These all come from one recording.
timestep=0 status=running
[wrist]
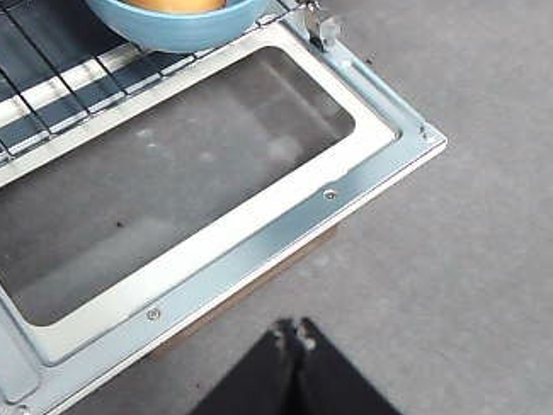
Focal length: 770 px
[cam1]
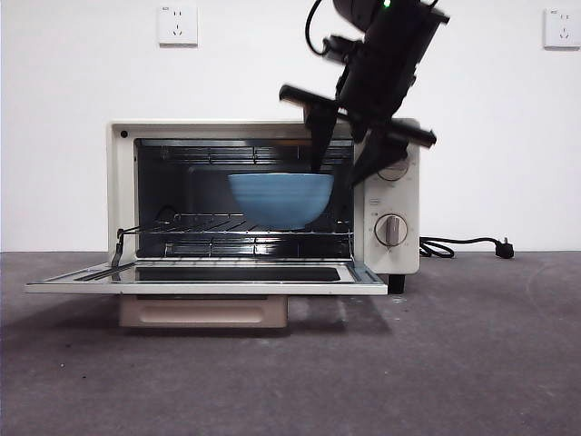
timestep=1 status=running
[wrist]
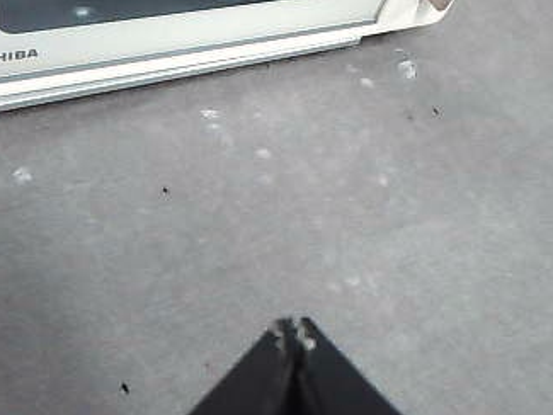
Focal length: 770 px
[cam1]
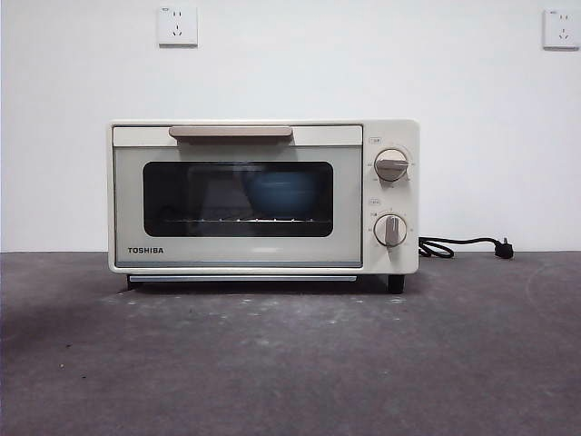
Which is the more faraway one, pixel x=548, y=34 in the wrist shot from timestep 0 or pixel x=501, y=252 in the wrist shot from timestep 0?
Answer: Pixel x=548, y=34 in the wrist shot from timestep 0.
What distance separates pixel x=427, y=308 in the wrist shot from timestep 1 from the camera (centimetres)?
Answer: 46.3 cm.
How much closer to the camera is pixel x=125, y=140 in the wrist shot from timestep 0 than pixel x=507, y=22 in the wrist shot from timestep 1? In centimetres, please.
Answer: 13.8 cm.
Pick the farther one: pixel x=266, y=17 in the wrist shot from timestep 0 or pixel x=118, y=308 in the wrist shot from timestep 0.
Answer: Pixel x=266, y=17 in the wrist shot from timestep 0.
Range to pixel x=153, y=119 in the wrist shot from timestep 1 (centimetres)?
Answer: 48.7 cm.
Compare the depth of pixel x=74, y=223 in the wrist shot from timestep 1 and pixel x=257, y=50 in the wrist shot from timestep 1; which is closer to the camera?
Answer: Pixel x=74, y=223 in the wrist shot from timestep 1.
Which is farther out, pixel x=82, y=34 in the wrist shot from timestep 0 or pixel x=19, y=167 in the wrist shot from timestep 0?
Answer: Pixel x=82, y=34 in the wrist shot from timestep 0.
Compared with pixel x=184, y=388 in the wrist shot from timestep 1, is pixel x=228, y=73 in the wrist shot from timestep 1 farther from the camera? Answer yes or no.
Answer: Yes.
